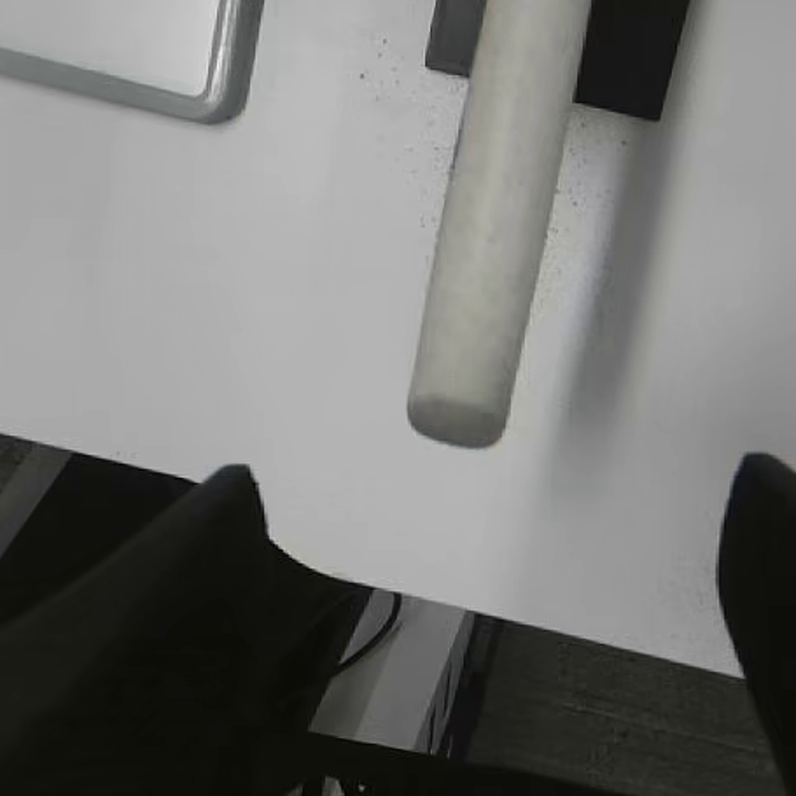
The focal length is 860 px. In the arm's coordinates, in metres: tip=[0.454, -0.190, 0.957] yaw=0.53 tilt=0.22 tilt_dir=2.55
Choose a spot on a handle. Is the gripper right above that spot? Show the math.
Handle: at (539, 6)
Spot straight below the gripper: (512, 446)
Gap right in the image ≈ 0.004 m
Gap up in the image ≈ 0.074 m
Image right, in the arm's axes = (cos(yaw), sin(yaw)) = (cos(0.53), sin(0.53)) = (0.863, 0.506)
Image up, in the arm's axes = (-sin(yaw), cos(yaw)) = (-0.506, 0.863)
Move = gap right × image right + gap up × image up = 0.004 × (0.863, 0.506) + 0.074 × (-0.506, 0.863) = (-0.034, 0.066) m
Target = tip + move = (0.454, -0.190) + (-0.034, 0.066) = (0.420, -0.124) m
Distance to move = √((-0.034)² + 0.066²) = 0.074 m
Lined up (within 0.02 m)? 0.074 ≥ 0.02, so no
